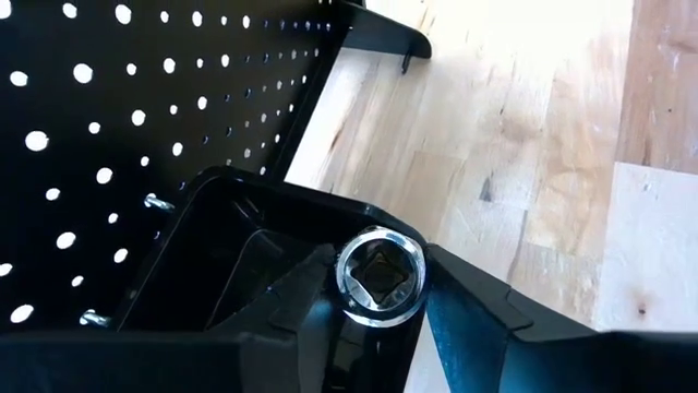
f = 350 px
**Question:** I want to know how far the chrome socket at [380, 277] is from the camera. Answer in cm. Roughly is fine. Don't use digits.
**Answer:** ten centimetres

